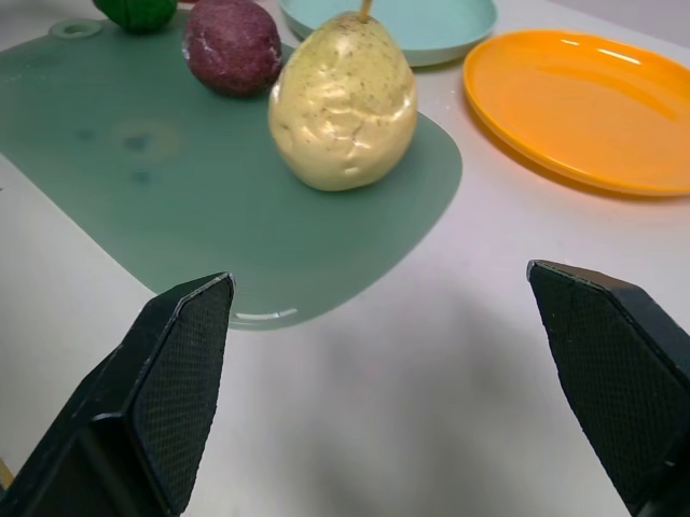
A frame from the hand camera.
Q: Does the pear near column 343, row 106 lie farther from the camera than the spot at column 132, row 358?
A: Yes
Q: Does the spot at column 564, row 236 lie farther from the camera than the spot at column 450, row 488?
A: Yes
Q: Does the spot at column 187, row 383 lie farther from the camera than the spot at column 510, row 252?
A: No
